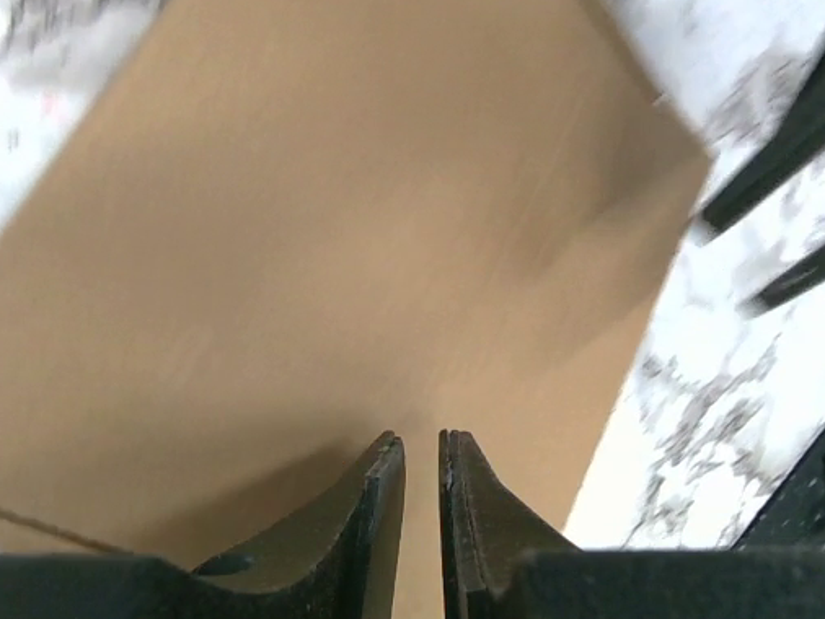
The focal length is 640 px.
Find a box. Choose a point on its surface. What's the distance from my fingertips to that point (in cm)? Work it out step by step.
Where the fingertips would meet: at (421, 444), depth: about 14.9 cm
Box: at (349, 243), depth: about 15.7 cm
Forward = object depth - fingertip depth = 15.7 - 14.9 = 0.8 cm
Right of the fingertips: about -1.8 cm
Down from the fingertips: about -4.8 cm
Distance = sqrt(forward^2 + right^2 + down^2) = sqrt(0.8^2 + (-1.8)^2 + (-4.8)^2) = 5.2 cm
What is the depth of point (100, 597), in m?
0.03
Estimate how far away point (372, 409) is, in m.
0.16
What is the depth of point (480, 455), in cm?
12.5
